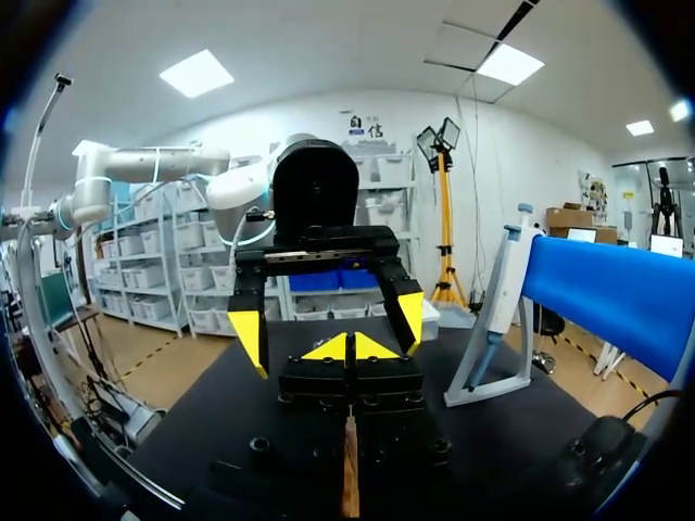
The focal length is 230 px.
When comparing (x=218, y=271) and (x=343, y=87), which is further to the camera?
(x=343, y=87)

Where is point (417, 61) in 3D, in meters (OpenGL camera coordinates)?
(0.634, 1.870, -1.572)

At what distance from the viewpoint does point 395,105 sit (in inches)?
85.70

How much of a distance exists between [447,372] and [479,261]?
2.338 meters

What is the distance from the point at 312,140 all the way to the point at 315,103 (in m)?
2.606

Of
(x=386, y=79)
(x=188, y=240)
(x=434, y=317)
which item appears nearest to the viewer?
(x=434, y=317)

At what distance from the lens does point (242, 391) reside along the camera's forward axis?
1.119 feet

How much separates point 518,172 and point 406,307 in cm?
316.3

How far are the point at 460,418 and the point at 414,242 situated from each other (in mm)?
2079

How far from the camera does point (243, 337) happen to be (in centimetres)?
11.0

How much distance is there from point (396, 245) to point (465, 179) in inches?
99.76

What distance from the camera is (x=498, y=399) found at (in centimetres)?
26.0

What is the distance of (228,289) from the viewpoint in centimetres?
189.7

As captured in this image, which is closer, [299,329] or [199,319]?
[299,329]

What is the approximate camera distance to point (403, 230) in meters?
2.199

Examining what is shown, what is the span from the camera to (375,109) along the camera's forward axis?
2.182 metres

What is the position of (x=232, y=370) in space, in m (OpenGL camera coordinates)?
(-0.261, -0.256, -0.405)

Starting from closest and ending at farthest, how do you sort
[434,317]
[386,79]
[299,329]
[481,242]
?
1. [434,317]
2. [299,329]
3. [386,79]
4. [481,242]

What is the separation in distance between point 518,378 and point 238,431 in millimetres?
468

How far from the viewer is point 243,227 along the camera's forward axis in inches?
11.95

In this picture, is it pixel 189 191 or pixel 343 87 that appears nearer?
pixel 189 191

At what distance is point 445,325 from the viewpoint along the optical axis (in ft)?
1.655

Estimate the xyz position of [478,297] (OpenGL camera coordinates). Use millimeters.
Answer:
(1490, -523, -2386)
